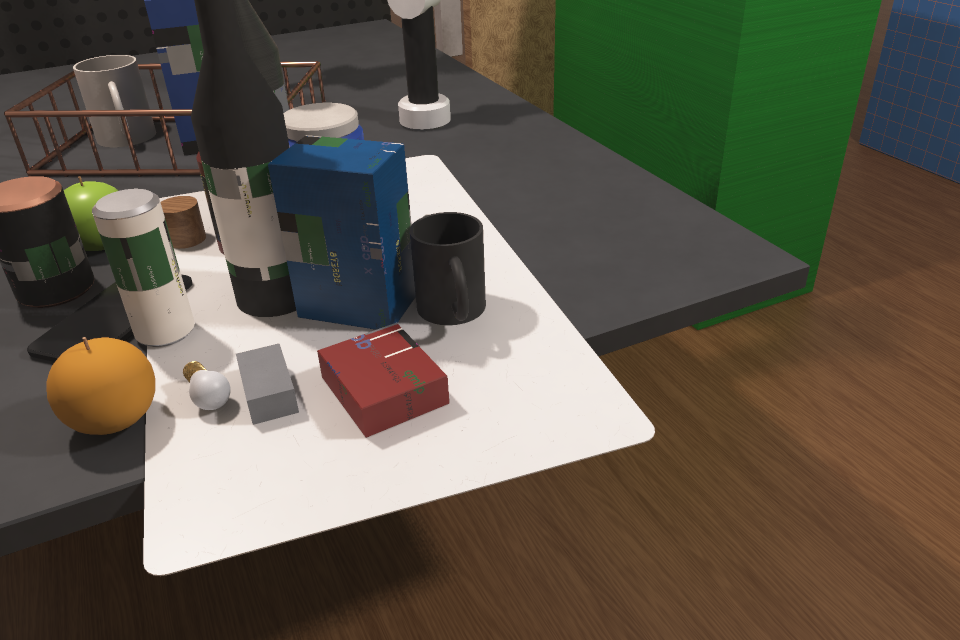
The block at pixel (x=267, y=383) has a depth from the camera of 24.3 inches.
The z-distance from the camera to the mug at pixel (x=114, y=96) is 41.9 inches.
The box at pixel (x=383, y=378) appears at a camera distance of 24.0 inches.
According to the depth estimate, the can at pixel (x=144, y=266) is 25.9 inches from the camera.
